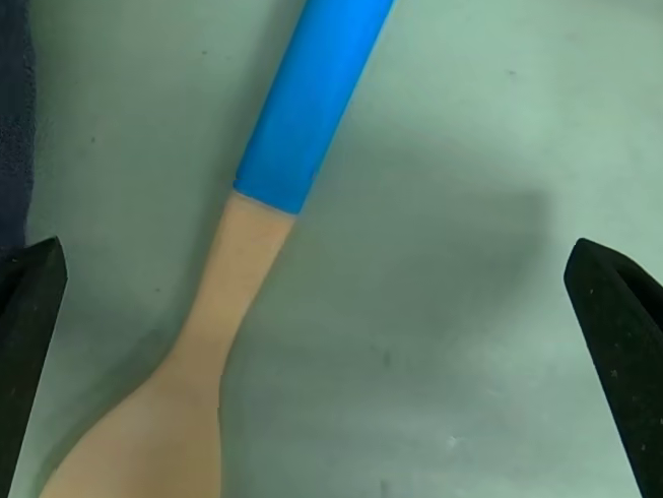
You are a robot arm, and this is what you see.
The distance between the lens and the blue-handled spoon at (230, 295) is 140 millimeters.
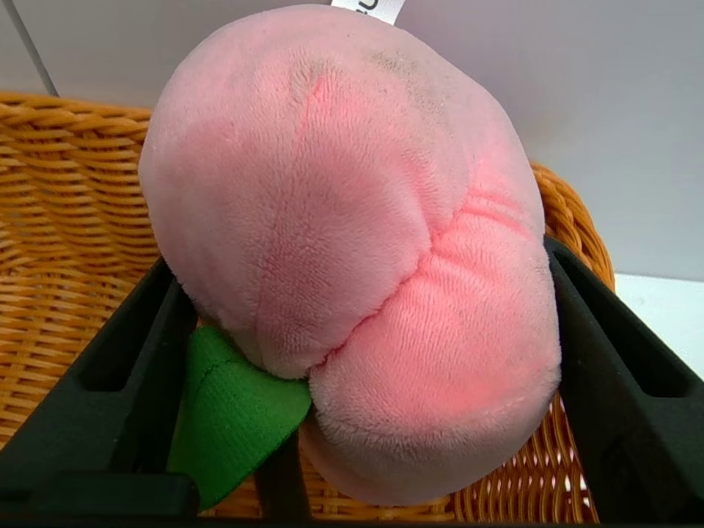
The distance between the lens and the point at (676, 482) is 69 millimeters.
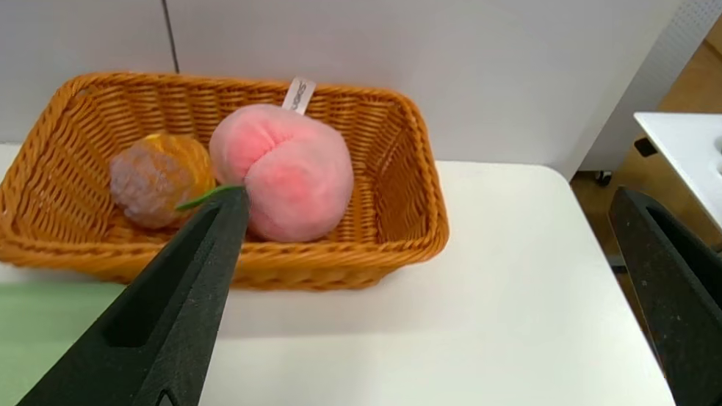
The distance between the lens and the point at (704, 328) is 82 millimeters.
